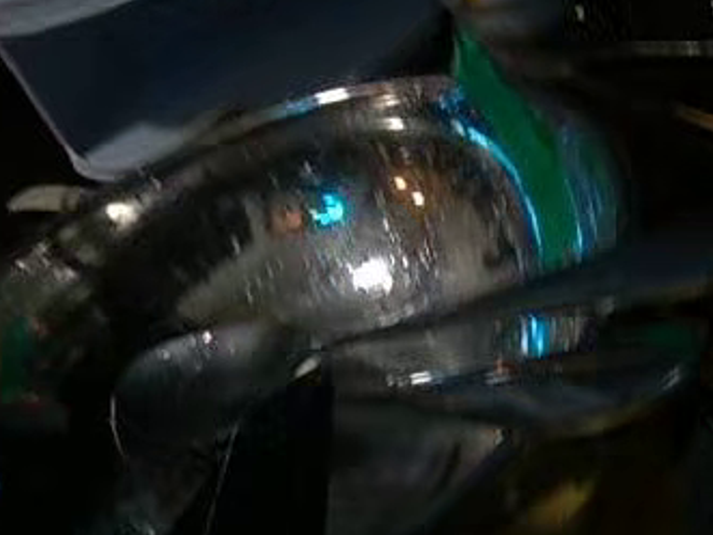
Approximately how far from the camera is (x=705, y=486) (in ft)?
0.286

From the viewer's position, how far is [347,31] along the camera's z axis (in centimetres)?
43.0

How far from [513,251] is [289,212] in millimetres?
68

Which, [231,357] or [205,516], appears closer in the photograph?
[205,516]

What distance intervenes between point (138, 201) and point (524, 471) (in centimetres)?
15.3

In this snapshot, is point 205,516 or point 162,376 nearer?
point 205,516

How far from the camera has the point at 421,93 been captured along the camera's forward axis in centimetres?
22.0

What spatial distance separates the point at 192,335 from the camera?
0.707ft

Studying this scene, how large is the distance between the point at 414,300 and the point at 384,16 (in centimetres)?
27.9

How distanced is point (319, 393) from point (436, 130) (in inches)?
4.80

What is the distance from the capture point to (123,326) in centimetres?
22.3

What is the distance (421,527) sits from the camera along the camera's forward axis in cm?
11.3

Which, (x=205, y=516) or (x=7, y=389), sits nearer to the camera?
(x=205, y=516)

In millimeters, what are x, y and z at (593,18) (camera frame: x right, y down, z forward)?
(114, -120, 410)

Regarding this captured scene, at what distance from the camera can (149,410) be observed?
206mm

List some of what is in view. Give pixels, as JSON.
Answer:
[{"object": "spoon handle", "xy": [705, 251]}]

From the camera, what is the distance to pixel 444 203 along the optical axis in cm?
20.2

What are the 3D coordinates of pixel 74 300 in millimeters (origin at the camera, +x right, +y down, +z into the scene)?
(-70, 8, 223)
